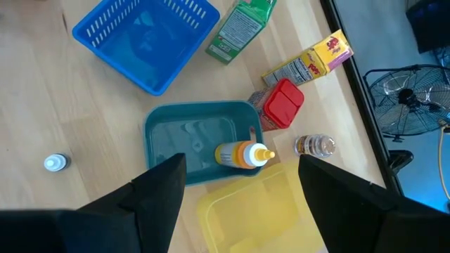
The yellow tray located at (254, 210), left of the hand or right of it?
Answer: It's right for the yellow tray located at (254, 210).
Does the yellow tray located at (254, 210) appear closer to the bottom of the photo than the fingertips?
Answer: Yes.
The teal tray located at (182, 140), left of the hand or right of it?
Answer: It's left for the teal tray located at (182, 140).
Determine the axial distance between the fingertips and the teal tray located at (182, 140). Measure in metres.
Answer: Around 0.205 metres to go.
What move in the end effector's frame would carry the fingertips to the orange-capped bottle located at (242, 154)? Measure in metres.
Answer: Move 0.011 metres to the right, 0.074 metres down and 0.150 metres forward.
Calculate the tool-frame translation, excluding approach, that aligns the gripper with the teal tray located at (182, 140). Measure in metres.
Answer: In the tool frame, pointing the fingers straight at the teal tray located at (182, 140) calls for a shift of 0.071 metres to the left and 0.081 metres down.
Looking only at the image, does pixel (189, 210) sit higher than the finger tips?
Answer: No.
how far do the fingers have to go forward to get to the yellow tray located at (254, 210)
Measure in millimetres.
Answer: Something like 198 millimetres.
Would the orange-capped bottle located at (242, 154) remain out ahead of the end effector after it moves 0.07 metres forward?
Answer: Yes
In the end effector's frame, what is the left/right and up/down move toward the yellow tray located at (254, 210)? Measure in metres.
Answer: Aligning the claw with the yellow tray located at (254, 210) in the gripper's own frame takes 0.037 metres to the right and 0.200 metres down.
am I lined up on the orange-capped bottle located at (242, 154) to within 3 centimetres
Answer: No
